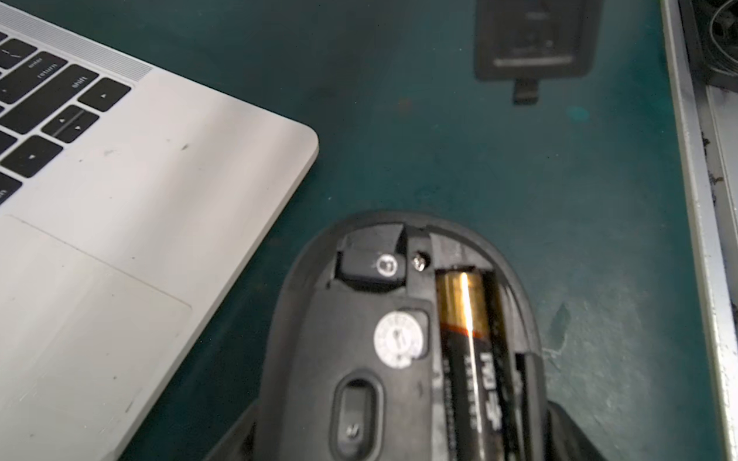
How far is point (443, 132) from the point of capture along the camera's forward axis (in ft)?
0.634

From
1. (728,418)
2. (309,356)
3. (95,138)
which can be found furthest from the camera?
(95,138)

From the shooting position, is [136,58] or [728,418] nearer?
[728,418]

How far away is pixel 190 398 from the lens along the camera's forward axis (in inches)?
5.34

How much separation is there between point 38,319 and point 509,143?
0.198m

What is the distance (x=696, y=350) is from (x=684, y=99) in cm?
14.7

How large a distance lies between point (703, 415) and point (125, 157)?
242mm

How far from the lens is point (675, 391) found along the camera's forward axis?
13.8 centimetres

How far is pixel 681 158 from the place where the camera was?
0.625ft

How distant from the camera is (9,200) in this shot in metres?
0.163

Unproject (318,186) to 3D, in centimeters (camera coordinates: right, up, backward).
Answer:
(-2.1, 1.9, -17.5)

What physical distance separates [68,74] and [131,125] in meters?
0.047

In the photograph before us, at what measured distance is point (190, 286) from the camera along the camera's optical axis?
146mm

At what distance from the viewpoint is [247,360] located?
141 mm

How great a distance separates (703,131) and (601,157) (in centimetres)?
7.1

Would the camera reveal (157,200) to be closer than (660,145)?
Yes

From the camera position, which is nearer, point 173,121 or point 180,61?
point 173,121

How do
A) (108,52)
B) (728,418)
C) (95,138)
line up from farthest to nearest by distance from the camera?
(108,52), (95,138), (728,418)

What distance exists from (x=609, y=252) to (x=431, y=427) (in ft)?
0.442

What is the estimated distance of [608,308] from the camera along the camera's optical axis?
151 millimetres

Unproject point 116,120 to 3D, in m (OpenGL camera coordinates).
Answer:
(-0.110, 0.046, -0.183)

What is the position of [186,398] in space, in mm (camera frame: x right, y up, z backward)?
(-57, -49, -136)

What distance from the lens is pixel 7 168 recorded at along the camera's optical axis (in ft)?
0.557
